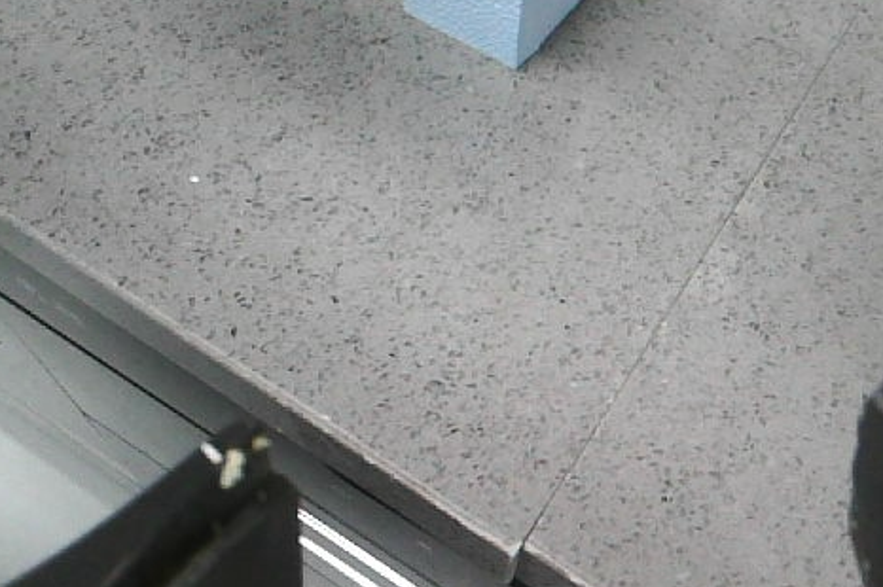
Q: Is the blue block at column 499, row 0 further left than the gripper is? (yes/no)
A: yes
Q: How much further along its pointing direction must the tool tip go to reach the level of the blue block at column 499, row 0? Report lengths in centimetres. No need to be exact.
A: 28 cm
